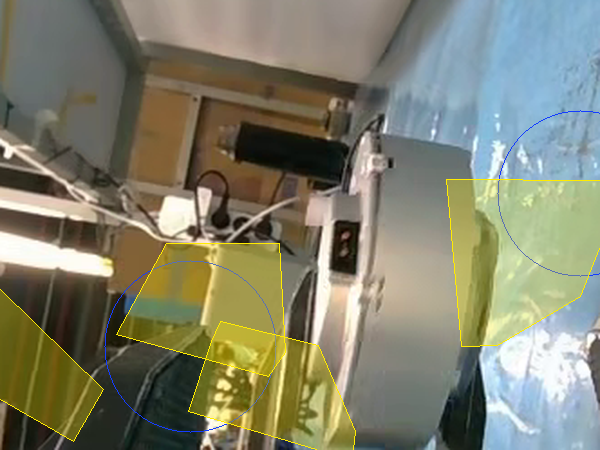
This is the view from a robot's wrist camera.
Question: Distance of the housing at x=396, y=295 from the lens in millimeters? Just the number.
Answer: 143

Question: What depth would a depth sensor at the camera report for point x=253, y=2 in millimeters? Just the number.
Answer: 1053

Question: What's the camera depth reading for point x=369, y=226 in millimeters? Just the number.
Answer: 148

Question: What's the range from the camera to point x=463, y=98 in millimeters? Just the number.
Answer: 526

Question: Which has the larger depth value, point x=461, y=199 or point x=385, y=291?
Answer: point x=461, y=199

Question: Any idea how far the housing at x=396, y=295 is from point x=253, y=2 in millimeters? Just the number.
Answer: 972

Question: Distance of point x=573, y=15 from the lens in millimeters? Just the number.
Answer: 334

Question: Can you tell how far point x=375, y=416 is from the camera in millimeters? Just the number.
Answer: 161

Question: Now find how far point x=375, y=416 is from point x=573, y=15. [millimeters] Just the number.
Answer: 249

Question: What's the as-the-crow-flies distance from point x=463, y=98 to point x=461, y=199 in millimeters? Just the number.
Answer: 381

